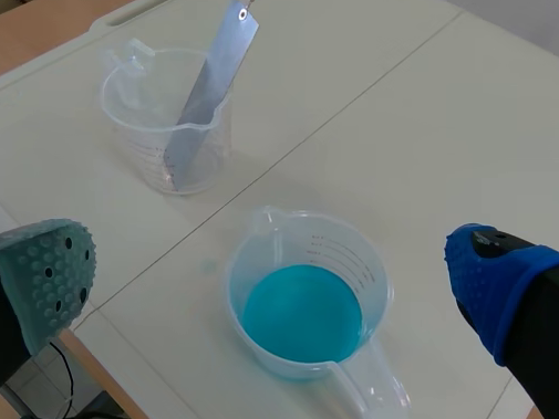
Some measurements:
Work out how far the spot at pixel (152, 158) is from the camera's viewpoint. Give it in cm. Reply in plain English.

The camera is 32.9 cm from the spot at pixel (152, 158).

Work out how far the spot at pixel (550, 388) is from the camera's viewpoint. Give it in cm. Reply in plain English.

The camera is 7.6 cm from the spot at pixel (550, 388).

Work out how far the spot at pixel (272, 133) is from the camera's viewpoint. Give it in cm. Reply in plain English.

The camera is 41.8 cm from the spot at pixel (272, 133).

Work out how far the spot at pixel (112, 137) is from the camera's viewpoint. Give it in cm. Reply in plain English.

The camera is 41.3 cm from the spot at pixel (112, 137).

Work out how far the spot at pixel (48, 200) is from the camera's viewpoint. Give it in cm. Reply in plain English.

The camera is 37.5 cm from the spot at pixel (48, 200).

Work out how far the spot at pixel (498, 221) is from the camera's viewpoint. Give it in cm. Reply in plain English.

The camera is 36.6 cm from the spot at pixel (498, 221).

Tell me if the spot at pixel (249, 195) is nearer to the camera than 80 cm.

yes

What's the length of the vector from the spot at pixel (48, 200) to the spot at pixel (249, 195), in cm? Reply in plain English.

Close to 16.8 cm.

